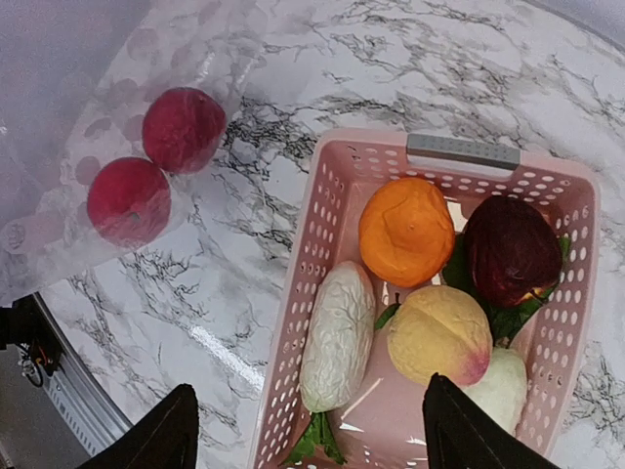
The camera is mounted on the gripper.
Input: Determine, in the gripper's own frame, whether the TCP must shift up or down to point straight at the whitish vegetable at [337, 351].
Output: down
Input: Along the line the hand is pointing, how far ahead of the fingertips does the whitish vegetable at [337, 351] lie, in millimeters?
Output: 114 millimeters
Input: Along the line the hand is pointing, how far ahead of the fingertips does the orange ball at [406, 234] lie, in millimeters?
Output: 150 millimeters
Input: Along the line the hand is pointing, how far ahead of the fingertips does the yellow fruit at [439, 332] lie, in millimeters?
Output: 87 millimeters
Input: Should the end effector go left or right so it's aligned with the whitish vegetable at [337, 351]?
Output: right
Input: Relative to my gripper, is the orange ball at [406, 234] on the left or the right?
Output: right
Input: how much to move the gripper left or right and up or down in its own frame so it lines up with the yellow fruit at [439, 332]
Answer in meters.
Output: right: 0.086 meters, then down: 0.057 meters
